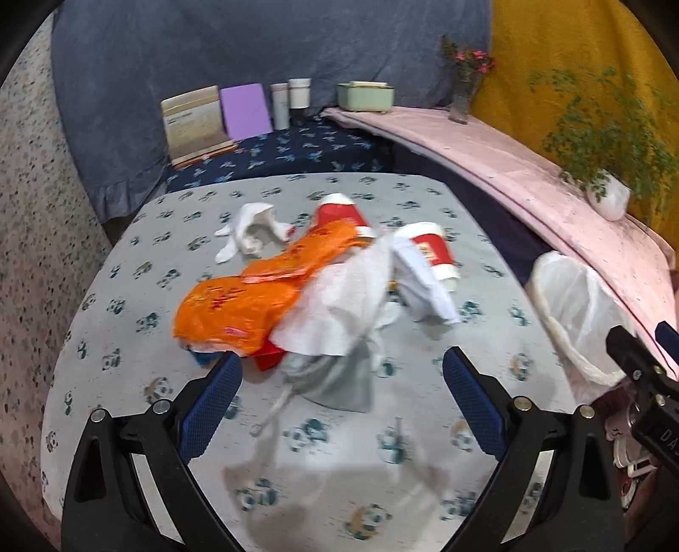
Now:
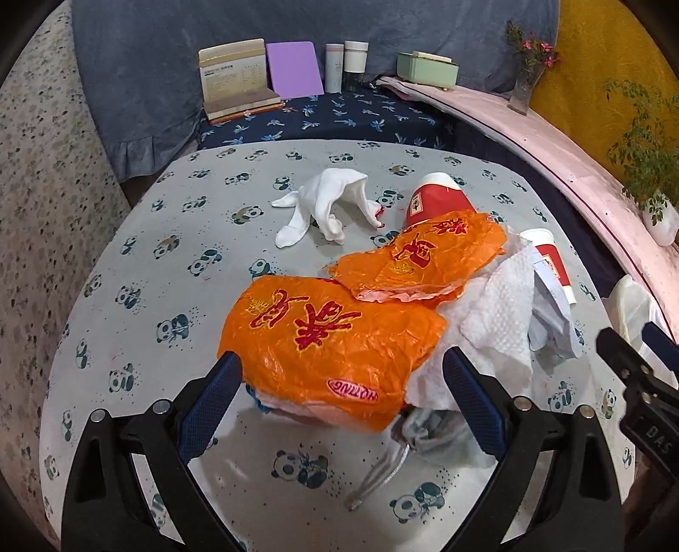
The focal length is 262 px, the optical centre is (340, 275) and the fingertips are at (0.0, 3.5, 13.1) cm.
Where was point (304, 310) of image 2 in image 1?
[218, 293]
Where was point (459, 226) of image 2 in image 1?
[328, 230]
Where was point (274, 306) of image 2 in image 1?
[203, 295]
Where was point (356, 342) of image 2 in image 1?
[238, 304]
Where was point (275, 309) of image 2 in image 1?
[203, 296]
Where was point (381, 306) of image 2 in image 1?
[257, 284]
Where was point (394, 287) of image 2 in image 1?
[266, 273]
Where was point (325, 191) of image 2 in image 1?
[242, 220]
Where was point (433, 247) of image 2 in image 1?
[305, 247]
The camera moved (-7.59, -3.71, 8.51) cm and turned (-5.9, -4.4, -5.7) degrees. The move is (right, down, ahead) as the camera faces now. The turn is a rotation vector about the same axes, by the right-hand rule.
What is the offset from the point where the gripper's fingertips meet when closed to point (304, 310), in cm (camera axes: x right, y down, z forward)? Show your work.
Match in image 1: (218, 293)
Lens distortion: too large to triangulate
Depth: about 14.6 cm
Right of the camera = (x - centre x) * depth / focal length = (304 - 340) * 14.6 / 262 = -2.0 cm
Down from the camera = (y - centre y) * depth / focal length = (310 - 275) * 14.6 / 262 = 2.0 cm
Offset = (right, down, depth) - fingertips = (-2.0, 2.0, 14.6) - (0.0, 3.5, 13.1) = (-2.0, -1.5, 1.5) cm
If I closed now, would that point be between the fingertips? no
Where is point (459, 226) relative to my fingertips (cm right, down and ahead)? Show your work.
Match in image 1: (328, 230)
Lens distortion: too large to triangulate
Depth: about 17.2 cm
Right of the camera: about 8.6 cm
Down from the camera: about -3.5 cm
Offset = (right, down, depth) - fingertips = (8.6, -3.5, 17.2) - (0.0, 3.5, 13.1) = (8.6, -7.0, 4.1) cm
If I closed now, would that point be between the fingertips? no
